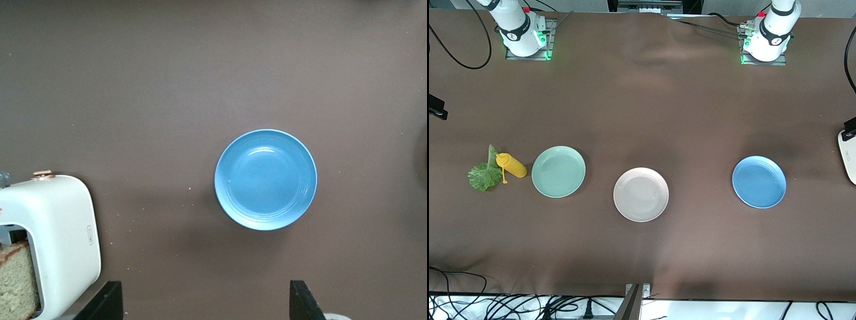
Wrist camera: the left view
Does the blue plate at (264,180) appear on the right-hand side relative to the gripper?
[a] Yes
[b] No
[a]
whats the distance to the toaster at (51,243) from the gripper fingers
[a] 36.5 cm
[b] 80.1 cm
[a]
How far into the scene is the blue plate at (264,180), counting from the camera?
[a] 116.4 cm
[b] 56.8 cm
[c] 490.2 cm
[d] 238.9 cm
[b]
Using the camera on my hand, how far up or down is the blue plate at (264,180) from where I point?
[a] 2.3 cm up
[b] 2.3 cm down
[a]
